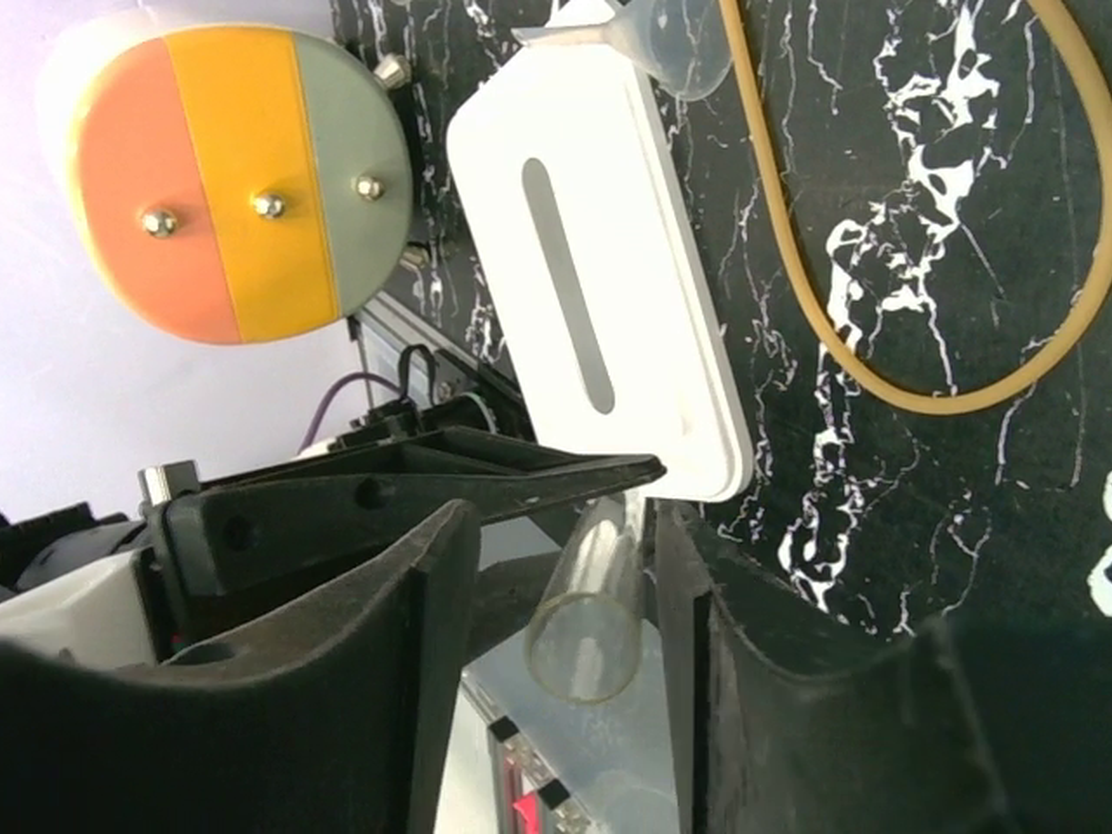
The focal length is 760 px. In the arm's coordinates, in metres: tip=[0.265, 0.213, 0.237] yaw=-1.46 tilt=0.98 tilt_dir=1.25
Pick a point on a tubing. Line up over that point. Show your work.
Tubing: at (1069, 42)
Spot straight below the gripper: (1075, 290)
Gap right in the picture ≈ -0.024 m
Gap up in the picture ≈ 0.078 m
Picture right, in the arm's axes = (cos(yaw), sin(yaw)) = (cos(-1.46), sin(-1.46)) = (0.111, -0.994)
Picture up, in the arm's axes = (-sin(yaw), cos(yaw)) = (0.994, 0.111)
Move = gap right * picture right + gap up * picture up = -0.024 * (0.111, -0.994) + 0.078 * (0.994, 0.111) = (0.075, 0.033) m
Goal = tip + move = (0.265, 0.213) + (0.075, 0.033) = (0.340, 0.246) m
Distance to move = sqrt(0.075^2 + 0.033^2) = 0.082 m
Lined up before moving (within 0.02 m)? 0.082 >= 0.02, so no
